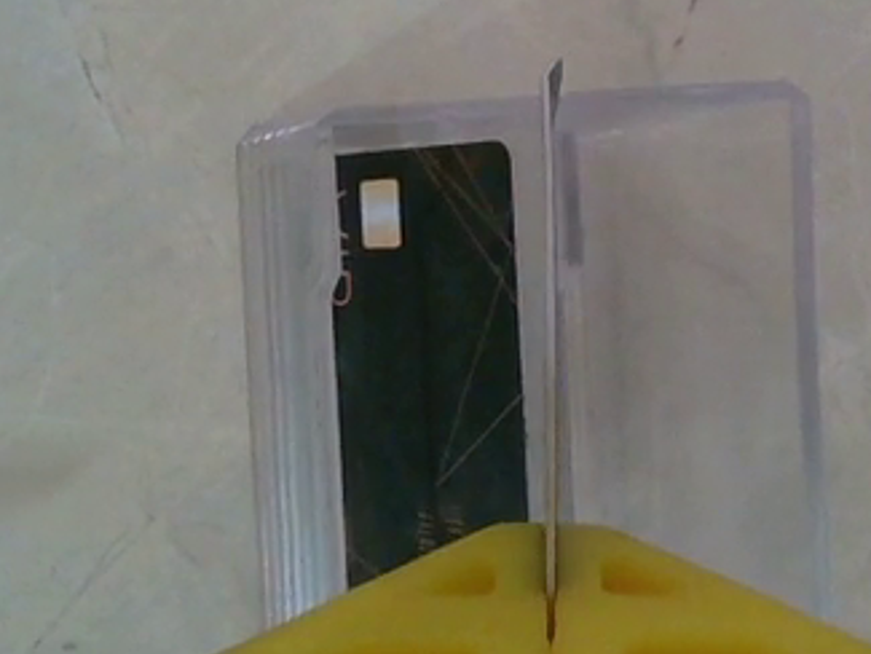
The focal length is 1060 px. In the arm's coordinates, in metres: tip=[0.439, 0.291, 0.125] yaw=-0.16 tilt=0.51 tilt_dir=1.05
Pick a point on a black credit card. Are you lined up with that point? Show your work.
Black credit card: at (424, 301)
Spot straight below the gripper: (453, 413)
Gap right in the image ≈ -0.004 m
Gap up in the image ≈ 0.018 m
Image right, in the arm's axes = (cos(yaw), sin(yaw)) = (cos(-0.16), sin(-0.16)) = (0.987, -0.159)
Image up, in the arm's axes = (-sin(yaw), cos(yaw)) = (0.159, 0.987)
Move = gap right × image right + gap up × image up = -0.004 × (0.987, -0.159) + 0.018 × (0.159, 0.987) = (-0.001, 0.018) m
New position = tip + move = (0.439, 0.291) + (-0.001, 0.018) = (0.438, 0.309) m
Distance to move = √((-0.001)² + 0.018²) = 0.018 m
Lined up (within 0.02 m)? 0.018 < 0.02, so yes
